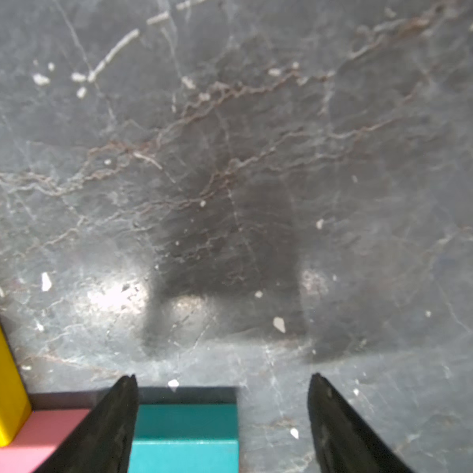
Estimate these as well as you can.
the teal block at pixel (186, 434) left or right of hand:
Left
